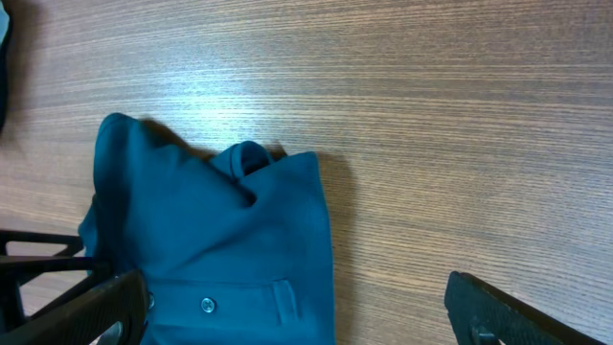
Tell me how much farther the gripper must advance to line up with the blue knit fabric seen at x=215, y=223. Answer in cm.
12.5 centimeters more.

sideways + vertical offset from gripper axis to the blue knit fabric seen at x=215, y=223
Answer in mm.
It's 67 millimeters left and 62 millimeters down.

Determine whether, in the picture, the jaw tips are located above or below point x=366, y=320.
In the picture, the jaw tips are above point x=366, y=320.

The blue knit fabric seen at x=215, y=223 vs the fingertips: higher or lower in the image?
The blue knit fabric seen at x=215, y=223 is higher in the image.

